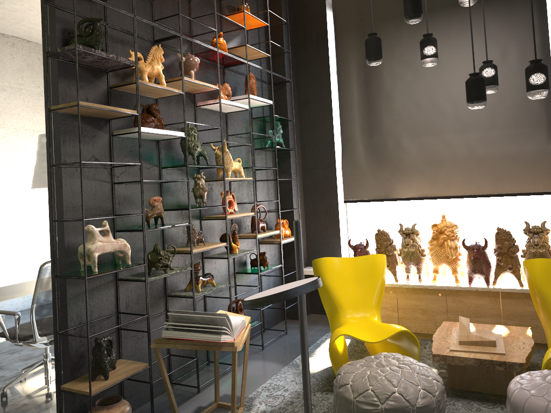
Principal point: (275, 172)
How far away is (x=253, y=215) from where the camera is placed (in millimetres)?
4469

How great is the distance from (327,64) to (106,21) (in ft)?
9.45

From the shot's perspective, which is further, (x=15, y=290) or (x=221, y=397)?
(x=221, y=397)

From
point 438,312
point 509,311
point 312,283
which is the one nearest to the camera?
point 312,283

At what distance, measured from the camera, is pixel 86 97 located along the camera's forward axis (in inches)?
125

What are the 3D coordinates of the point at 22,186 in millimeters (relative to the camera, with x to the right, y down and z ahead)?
(-1487, 87, 2796)

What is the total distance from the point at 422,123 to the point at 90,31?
346 cm

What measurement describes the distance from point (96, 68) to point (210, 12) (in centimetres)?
164

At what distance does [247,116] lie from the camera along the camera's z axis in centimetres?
503

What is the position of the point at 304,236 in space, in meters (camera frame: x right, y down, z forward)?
(0.35, 0.77, 5.68)

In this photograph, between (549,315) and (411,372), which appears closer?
(411,372)

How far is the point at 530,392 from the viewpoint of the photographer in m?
2.49

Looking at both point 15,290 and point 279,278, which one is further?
point 279,278

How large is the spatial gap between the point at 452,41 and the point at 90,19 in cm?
361

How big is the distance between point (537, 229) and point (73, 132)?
3706mm

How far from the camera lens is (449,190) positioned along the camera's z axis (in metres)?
4.96

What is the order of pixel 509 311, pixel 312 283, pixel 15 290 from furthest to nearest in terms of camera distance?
1. pixel 509 311
2. pixel 15 290
3. pixel 312 283

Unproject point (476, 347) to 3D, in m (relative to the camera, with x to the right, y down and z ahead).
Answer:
(1.40, 1.22, 3.31)

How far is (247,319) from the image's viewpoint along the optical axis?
3418 millimetres

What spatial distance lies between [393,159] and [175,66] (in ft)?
8.34

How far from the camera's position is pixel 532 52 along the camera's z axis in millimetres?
4623

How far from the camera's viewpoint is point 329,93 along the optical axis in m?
5.59

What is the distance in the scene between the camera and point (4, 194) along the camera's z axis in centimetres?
270
